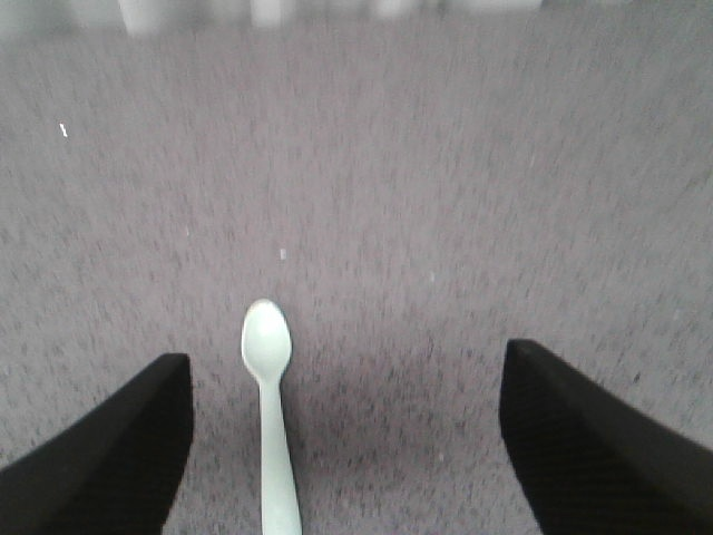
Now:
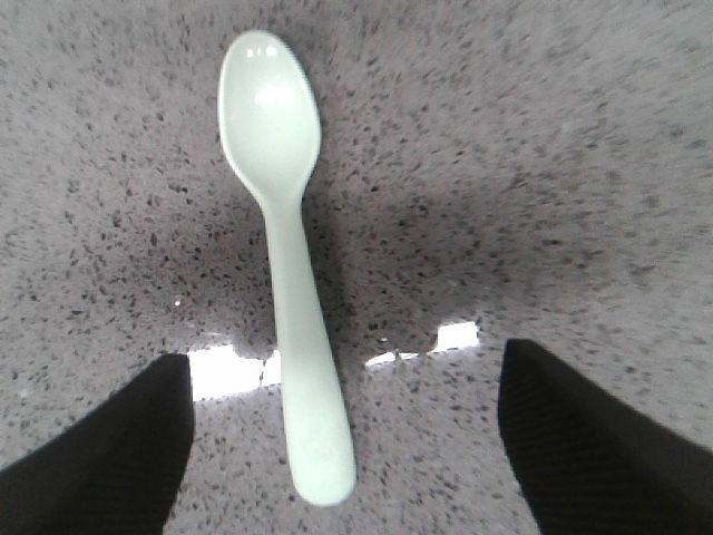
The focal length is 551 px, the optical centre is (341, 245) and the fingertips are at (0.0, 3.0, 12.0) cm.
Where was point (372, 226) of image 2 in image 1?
[316, 397]
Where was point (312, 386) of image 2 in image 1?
[279, 485]
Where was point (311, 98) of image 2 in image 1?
[287, 332]
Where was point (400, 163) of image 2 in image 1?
[331, 363]
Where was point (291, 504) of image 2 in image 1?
out of view
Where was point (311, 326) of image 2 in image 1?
[280, 448]
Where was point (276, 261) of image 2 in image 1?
[264, 411]
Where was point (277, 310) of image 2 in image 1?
[262, 440]
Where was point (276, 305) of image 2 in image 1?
[262, 438]
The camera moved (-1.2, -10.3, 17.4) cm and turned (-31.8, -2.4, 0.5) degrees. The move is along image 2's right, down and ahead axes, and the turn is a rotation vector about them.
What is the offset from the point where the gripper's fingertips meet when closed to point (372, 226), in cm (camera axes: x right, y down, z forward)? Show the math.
Same point in image 1: (316, 397)
Lens distortion: small
Without the rotation = (316, 397) rotated by (31.8, 2.4, -0.5) degrees = (340, 83)
Parallax in y = 83 − 226 = -143 px
Pixels from centre = 83 − 245 = -162 px
Depth = (focal length × move down − pixels from centre × move ahead) ÷ parallax = (551 × (-10.3) − (-162) × 17.4) ÷ (-143) = (-5675.3 − (-2818.8)) ÷ (-143) = -2856.5 ÷ (-143) = 20.0 cm
Right of the camera = (x − centre x) × depth ÷ focal length = (372 − 341) × 20.0 ÷ 551 = 1.1 cm
Down from the camera = (y − centre y) × depth ÷ focal length = (226 − 245) × 20.0 ÷ 551 = -0.7 cm
From the fingertips = (right, down, depth) − fingertips = (1.1, -0.7, 20.0) − (0.0, 3.0, 12.0) = (1.1, -3.7, 8.0) cm
Between the fingers? no
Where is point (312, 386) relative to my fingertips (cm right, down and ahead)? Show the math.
Same point in image 1: (279, 485)
Lens distortion: small
Without the rotation = (279, 485) rotated by (31.8, 2.4, -0.5) degrees = (307, 165)
Parallax in y = 165 − 386 = -221 px
Pixels from centre = 165 − 245 = -80 px
Depth = (focal length × move down − pixels from centre × move ahead) ÷ parallax = (551 × (-10.3) − (-80) × 17.4) ÷ (-221) = (-5675.3 − (-1392)) ÷ (-221) = -4283.3 ÷ (-221) = 19.4 cm
Right of the camera = (x − centre x) × depth ÷ focal length = (312 − 341) × 19.4 ÷ 551 = -1.0 cm
Down from the camera = (y − centre y) × depth ÷ focal length = (386 − 245) × 19.4 ÷ 551 = 5.0 cm
From the fingertips = (right, down, depth) − fingertips = (-1.0, 5.0, 19.4) − (0.0, 3.0, 12.0) = (-1.0, 2.0, 7.4) cm
Between the fingers? no
